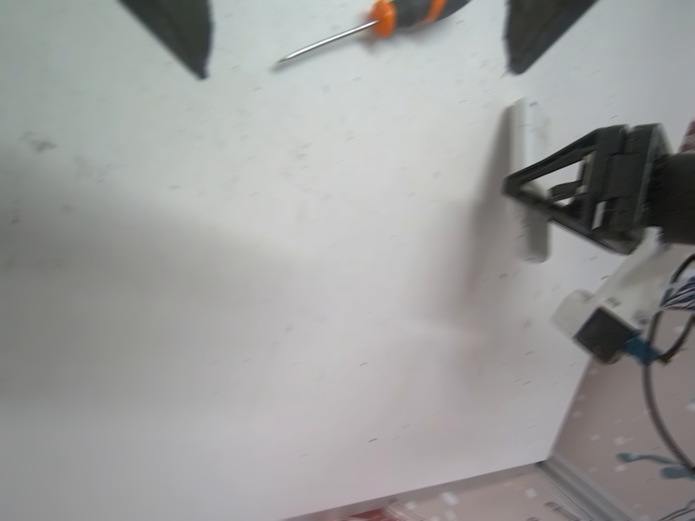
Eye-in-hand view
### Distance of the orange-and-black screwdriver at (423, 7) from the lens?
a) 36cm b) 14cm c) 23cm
c

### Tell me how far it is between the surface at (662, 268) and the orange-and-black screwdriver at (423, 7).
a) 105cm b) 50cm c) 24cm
c

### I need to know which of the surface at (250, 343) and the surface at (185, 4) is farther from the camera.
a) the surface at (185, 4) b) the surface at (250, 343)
b

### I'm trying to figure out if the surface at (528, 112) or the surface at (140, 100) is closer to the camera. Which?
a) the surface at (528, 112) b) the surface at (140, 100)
b

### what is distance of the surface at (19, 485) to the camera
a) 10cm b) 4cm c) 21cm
c

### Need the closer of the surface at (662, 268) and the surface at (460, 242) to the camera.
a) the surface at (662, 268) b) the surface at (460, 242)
a

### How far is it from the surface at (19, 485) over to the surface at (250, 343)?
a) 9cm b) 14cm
b

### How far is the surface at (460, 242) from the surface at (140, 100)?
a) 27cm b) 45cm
a

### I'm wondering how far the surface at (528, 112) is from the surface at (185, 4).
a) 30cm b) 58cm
a

